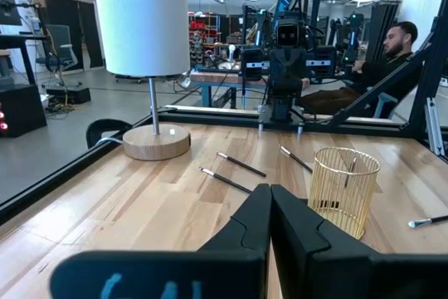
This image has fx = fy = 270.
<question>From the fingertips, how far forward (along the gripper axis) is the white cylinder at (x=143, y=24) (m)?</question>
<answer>0.39 metres.</answer>
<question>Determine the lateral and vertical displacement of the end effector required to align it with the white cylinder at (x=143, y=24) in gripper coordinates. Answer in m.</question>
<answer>Left by 0.19 metres and up by 0.10 metres.</answer>
